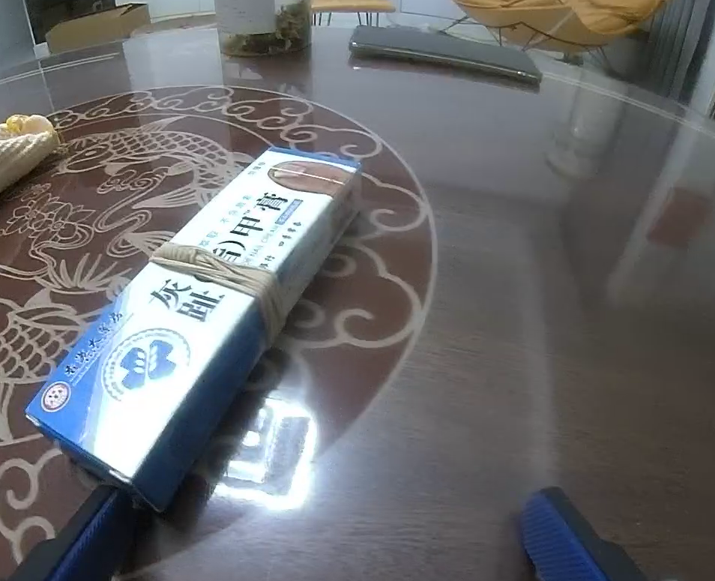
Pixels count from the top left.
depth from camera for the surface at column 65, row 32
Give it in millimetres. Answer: 2067 millimetres.
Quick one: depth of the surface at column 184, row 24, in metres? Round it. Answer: 2.17 metres.
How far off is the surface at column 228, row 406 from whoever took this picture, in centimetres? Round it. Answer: 13 centimetres.
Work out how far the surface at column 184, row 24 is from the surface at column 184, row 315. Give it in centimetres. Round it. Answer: 271 centimetres.
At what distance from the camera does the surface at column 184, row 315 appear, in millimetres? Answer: 120 millimetres.
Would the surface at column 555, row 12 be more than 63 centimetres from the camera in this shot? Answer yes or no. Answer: Yes.
